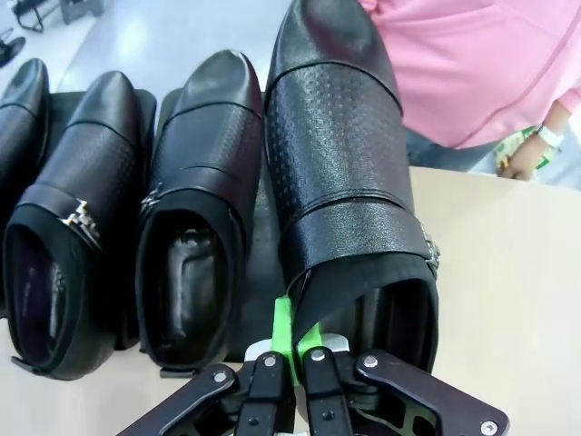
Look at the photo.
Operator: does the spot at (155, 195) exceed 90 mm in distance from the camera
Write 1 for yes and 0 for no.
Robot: 1
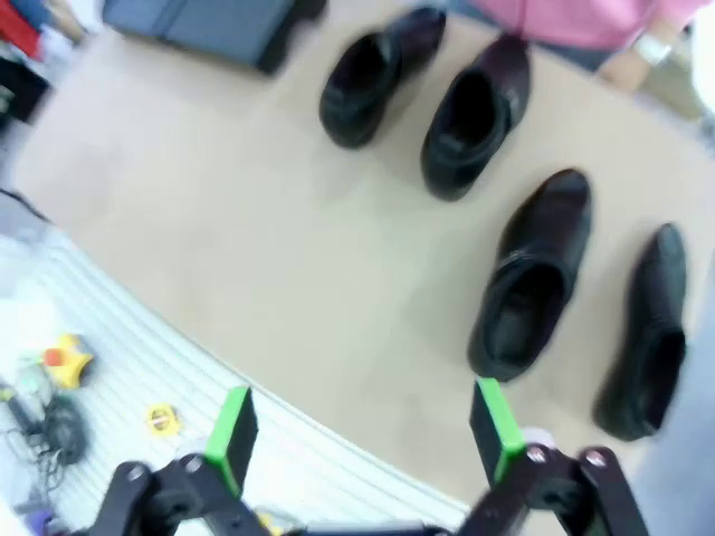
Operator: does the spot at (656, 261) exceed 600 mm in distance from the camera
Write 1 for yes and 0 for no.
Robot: 0
